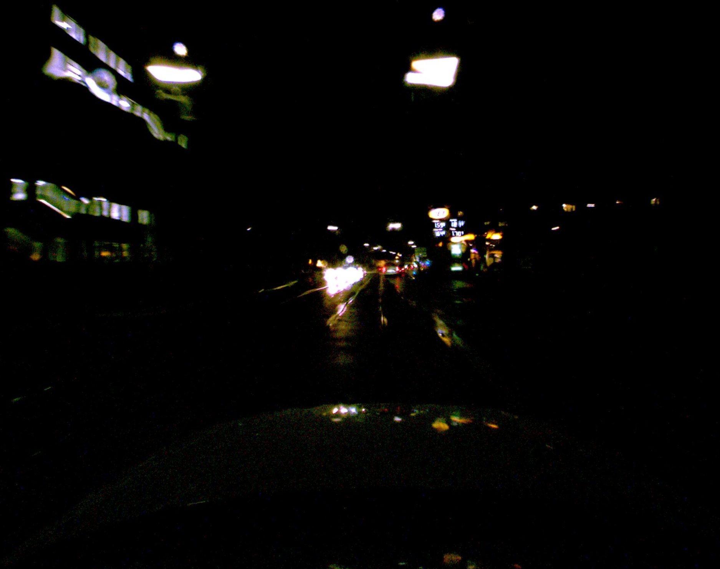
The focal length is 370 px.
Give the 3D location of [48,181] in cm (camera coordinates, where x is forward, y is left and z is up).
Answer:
(2475, 2015, 660)

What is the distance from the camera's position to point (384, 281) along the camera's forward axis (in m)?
49.9

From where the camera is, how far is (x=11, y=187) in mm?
22322

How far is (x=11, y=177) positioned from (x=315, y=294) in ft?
62.9

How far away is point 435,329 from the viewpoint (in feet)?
29.4

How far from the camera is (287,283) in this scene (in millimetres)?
36622

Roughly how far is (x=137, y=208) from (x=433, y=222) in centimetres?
3004

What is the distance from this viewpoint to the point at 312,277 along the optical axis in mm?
68604

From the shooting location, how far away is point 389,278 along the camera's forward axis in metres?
49.9

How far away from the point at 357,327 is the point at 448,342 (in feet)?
8.69

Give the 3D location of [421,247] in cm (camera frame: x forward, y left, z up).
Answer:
(6021, -1029, 590)

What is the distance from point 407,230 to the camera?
198 feet

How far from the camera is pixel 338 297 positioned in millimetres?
18522

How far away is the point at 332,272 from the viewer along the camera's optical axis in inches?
1977

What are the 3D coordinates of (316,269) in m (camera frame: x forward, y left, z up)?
(68.81, 7.71, 2.79)
